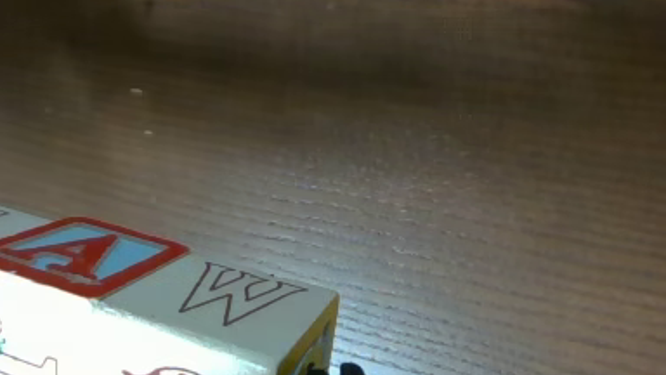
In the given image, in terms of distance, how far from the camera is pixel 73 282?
0.094 meters

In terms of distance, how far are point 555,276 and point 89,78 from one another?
7.71 inches

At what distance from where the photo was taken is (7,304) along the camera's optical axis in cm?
9.2

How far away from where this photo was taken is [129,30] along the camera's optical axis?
0.227m

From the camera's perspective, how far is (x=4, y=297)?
0.093 meters

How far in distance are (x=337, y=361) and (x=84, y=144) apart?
13.6 cm

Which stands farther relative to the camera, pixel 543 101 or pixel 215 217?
pixel 215 217

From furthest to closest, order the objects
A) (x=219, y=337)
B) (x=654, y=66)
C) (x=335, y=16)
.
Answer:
(x=335, y=16) → (x=654, y=66) → (x=219, y=337)

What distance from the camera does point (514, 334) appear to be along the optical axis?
19.5cm

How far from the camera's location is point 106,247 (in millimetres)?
112

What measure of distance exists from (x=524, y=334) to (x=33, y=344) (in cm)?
15.7

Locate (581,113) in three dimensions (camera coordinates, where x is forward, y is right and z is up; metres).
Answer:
(0.190, 0.083, 0.024)

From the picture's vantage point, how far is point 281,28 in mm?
213

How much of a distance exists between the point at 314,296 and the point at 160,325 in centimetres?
3.0

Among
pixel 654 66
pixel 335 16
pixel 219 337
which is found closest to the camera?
pixel 219 337

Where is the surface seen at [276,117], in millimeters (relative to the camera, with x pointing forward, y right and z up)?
(214, -21, 26)

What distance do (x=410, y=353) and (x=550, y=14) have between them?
127mm

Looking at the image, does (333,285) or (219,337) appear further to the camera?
(333,285)

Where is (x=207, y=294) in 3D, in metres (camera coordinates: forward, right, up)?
(0.098, -0.022, -0.019)

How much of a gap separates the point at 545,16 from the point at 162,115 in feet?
0.479

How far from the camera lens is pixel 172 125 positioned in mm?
223

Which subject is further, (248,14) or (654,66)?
(248,14)

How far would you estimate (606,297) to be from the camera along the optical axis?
0.189 m
